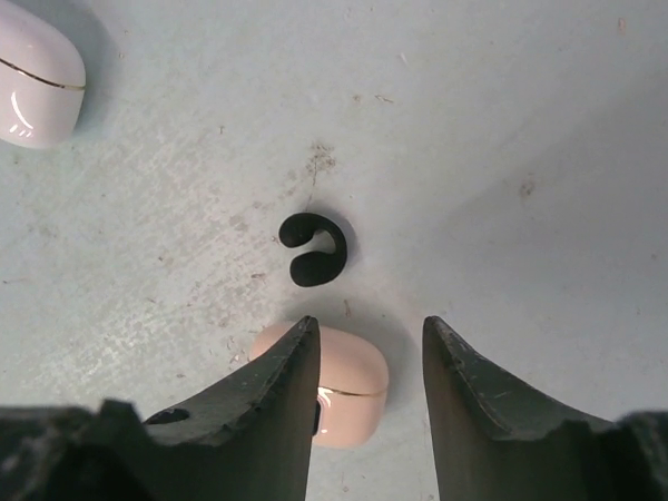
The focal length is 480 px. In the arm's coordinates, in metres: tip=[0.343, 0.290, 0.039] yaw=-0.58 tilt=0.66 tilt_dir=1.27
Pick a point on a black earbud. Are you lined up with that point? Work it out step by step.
Black earbud: at (316, 267)
Spot straight below the gripper: (387, 295)
Offset right in the picture ≈ -0.025 m
Offset up in the picture ≈ 0.010 m
Picture right, in the arm's axes = (cos(yaw), sin(yaw)) = (cos(-0.58), sin(-0.58)) = (0.836, -0.548)
Picture up, in the arm's axes = (-sin(yaw), cos(yaw)) = (0.548, 0.836)
Move = offset right * picture right + offset up * picture up = -0.025 * (0.836, -0.548) + 0.010 * (0.548, 0.836) = (-0.015, 0.022) m
Target = tip + move = (0.343, 0.290) + (-0.015, 0.022) = (0.328, 0.312) m
Distance to move = sqrt((-0.015)^2 + 0.022^2) = 0.027 m
Lined up (within 0.02 m)? 0.027 >= 0.02, so no
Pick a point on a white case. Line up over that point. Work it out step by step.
White case: at (18, 94)
Spot straight below the gripper: (387, 295)
Offset right in the picture ≈ -0.122 m
Offset up in the picture ≈ 0.072 m
Picture right, in the arm's axes = (cos(yaw), sin(yaw)) = (cos(-0.58), sin(-0.58)) = (0.836, -0.548)
Picture up, in the arm's axes = (-sin(yaw), cos(yaw)) = (0.548, 0.836)
Move = offset right * picture right + offset up * picture up = -0.122 * (0.836, -0.548) + 0.072 * (0.548, 0.836) = (-0.063, 0.127) m
Target = tip + move = (0.343, 0.290) + (-0.063, 0.127) = (0.280, 0.417) m
Distance to move = sqrt((-0.063)^2 + 0.127^2) = 0.142 m
Already lined up (within 0.02 m)? 0.142 >= 0.02, so no
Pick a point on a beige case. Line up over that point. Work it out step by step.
Beige case: at (352, 381)
Spot straight below the gripper: (387, 295)
Offset right in the picture ≈ -0.008 m
Offset up in the picture ≈ -0.026 m
Picture right, in the arm's axes = (cos(yaw), sin(yaw)) = (cos(-0.58), sin(-0.58)) = (0.836, -0.548)
Picture up, in the arm's axes = (-sin(yaw), cos(yaw)) = (0.548, 0.836)
Move = offset right * picture right + offset up * picture up = -0.008 * (0.836, -0.548) + (-0.026) * (0.548, 0.836) = (-0.021, -0.017) m
Target = tip + move = (0.343, 0.290) + (-0.021, -0.017) = (0.322, 0.273) m
Distance to move = sqrt((-0.021)^2 + (-0.017)^2) = 0.027 m
Already lined up (within 0.02 m)? 0.027 >= 0.02, so no
